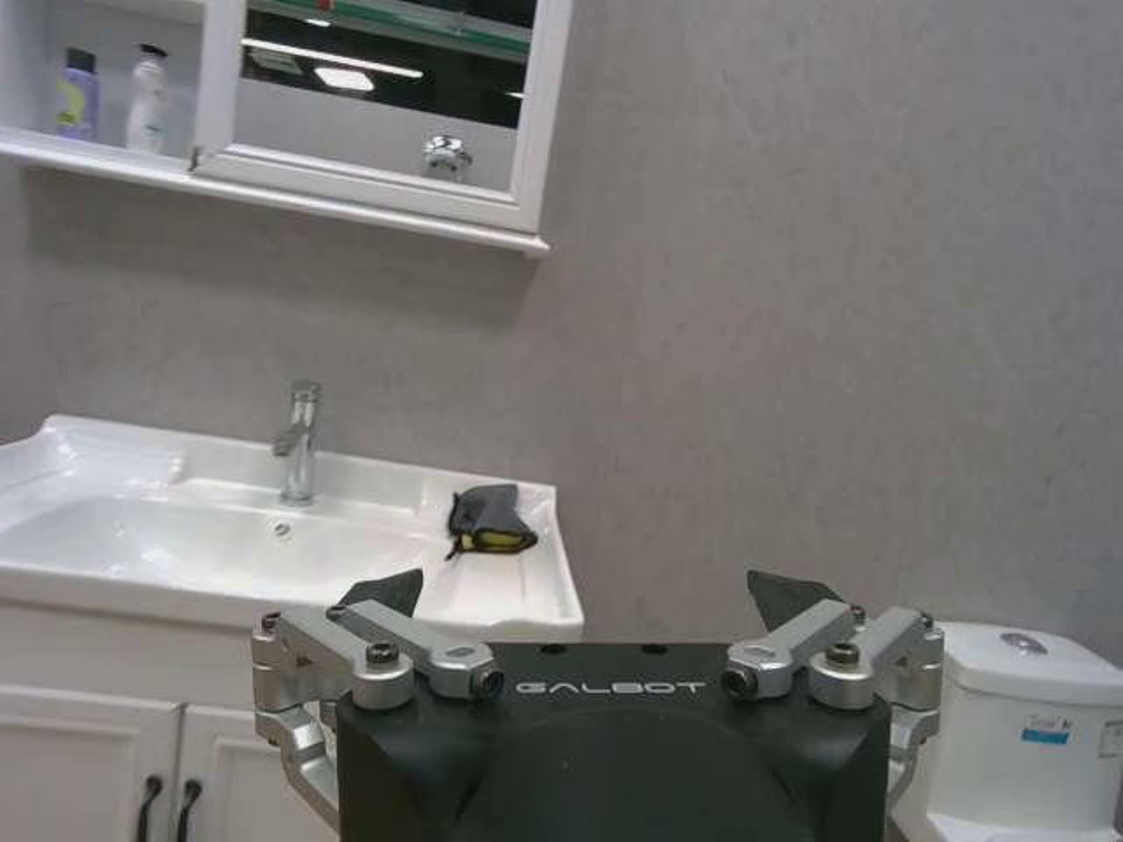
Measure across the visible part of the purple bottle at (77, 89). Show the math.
Real size ≈ 11.6 cm
Edges: (77, 49), (77, 137)
Size in the image = 137 − 49 = 88 px
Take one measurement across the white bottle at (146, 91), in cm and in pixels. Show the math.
Real size ≈ 14.4 cm
Edges: (144, 151), (148, 44)
Size in the image = √((148 − 144)² + (151 − 44)²) = 107 px
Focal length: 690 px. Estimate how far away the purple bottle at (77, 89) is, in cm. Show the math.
Depth = focal length × real size ÷ size in the image = 690 × 11.6 ÷ 88 = 91.0 cm
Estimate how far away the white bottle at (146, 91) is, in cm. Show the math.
Depth = focal length × real size ÷ size in the image = 690 × 14.4 ÷ 107 = 92.9 cm
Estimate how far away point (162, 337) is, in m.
1.065
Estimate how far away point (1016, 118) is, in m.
1.099
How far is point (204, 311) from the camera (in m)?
1.063
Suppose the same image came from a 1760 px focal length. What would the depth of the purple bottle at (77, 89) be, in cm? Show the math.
Depth = focal length × real size ÷ size in the image = 1760 × 11.6 ÷ 88 = 232.0 cm
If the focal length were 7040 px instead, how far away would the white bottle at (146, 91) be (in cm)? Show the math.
Depth = focal length × real size ÷ size in the image = 7040 × 14.4 ÷ 107 = 947.4 cm
